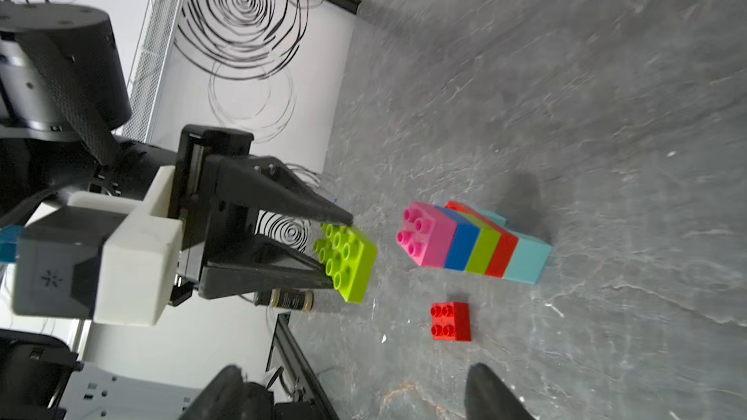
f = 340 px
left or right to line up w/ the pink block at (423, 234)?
right
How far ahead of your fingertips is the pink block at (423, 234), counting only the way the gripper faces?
about 0.125m
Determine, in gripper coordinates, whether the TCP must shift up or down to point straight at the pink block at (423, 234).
down
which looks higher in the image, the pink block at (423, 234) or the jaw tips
the pink block at (423, 234)
